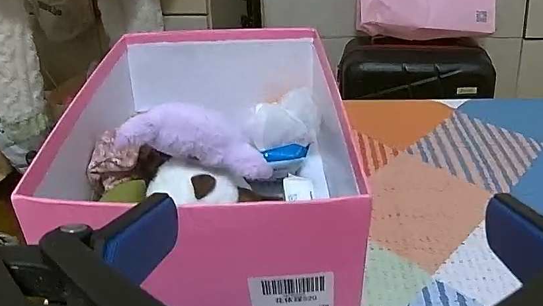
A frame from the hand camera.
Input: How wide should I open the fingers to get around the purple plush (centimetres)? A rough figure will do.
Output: 3 cm
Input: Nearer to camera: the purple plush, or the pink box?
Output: The pink box
